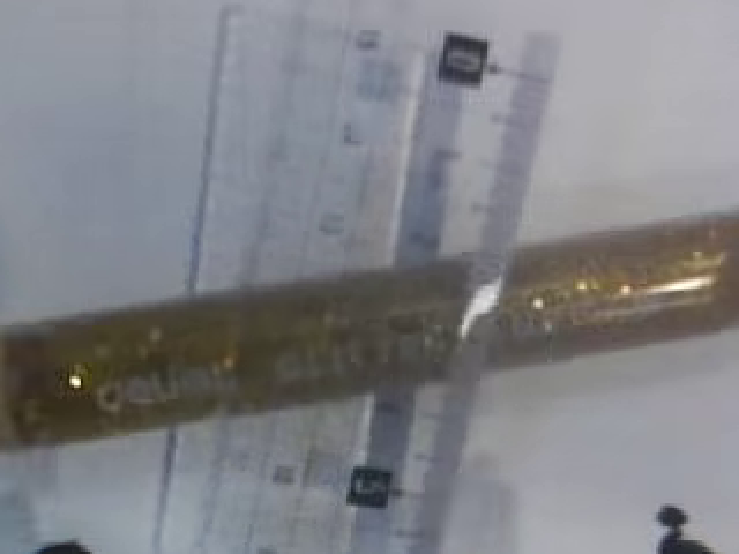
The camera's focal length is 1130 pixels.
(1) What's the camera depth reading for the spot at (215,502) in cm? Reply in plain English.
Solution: Maybe 14.3 centimetres.
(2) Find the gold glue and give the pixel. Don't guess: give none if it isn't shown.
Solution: (282,361)
